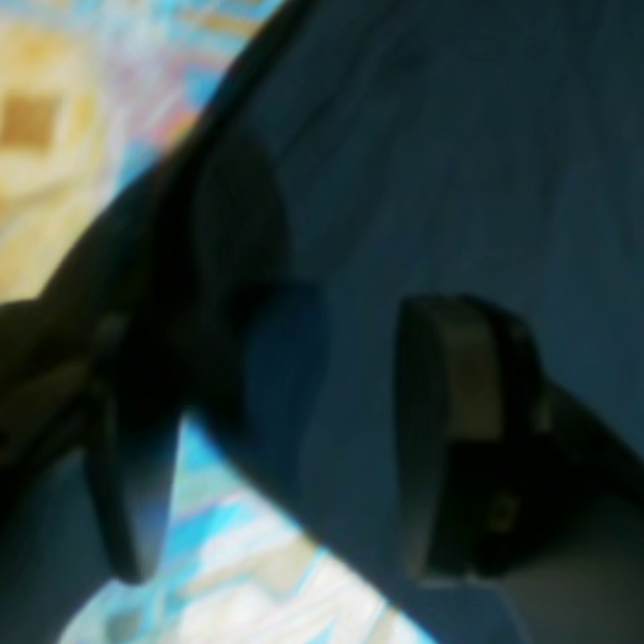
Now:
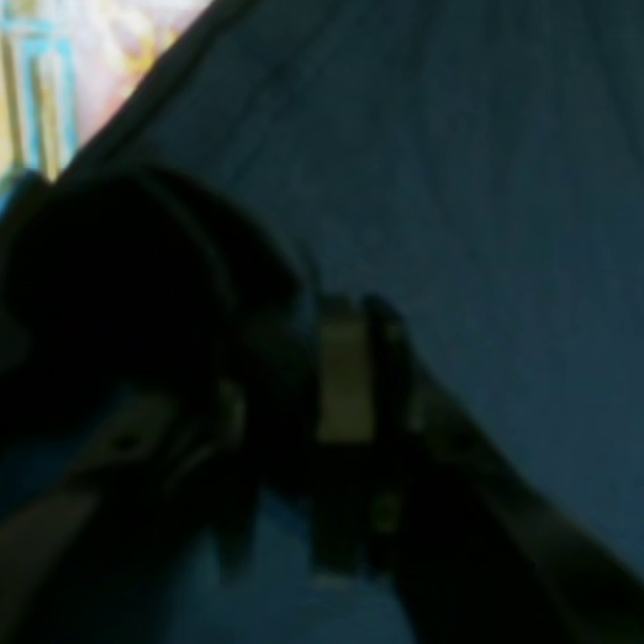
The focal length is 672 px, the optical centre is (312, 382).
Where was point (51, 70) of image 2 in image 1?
out of view
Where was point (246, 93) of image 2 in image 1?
out of view
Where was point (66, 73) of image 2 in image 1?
out of view
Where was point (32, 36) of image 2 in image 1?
out of view
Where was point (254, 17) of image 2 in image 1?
out of view
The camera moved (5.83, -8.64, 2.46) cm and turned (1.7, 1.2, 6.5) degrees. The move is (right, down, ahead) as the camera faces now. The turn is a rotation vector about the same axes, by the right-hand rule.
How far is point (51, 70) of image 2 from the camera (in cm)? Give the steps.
In image 1: out of view, so can't triangulate
Estimated depth ≈ 11.0 cm
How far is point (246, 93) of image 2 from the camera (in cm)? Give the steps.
In image 1: out of view, so can't triangulate
Estimated depth ≈ 12.7 cm
